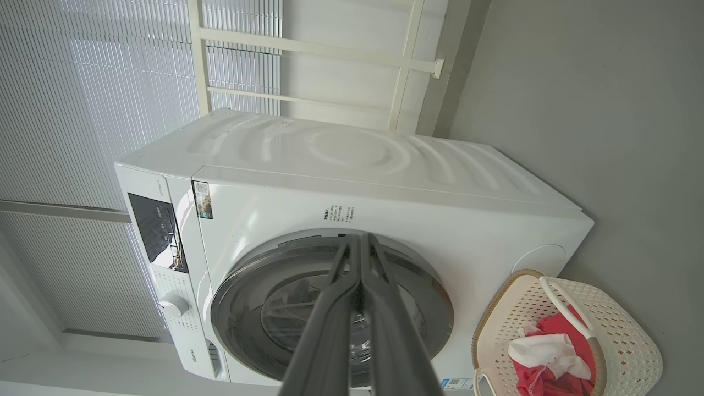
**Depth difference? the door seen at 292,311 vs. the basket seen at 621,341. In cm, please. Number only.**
24.5

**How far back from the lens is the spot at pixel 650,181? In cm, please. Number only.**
41.9

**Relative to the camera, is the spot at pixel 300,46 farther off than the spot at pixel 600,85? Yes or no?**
Yes

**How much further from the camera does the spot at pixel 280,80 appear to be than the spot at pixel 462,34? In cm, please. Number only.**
30.7

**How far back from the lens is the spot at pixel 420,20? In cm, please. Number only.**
116.1

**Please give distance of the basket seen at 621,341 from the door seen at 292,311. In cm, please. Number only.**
57.2

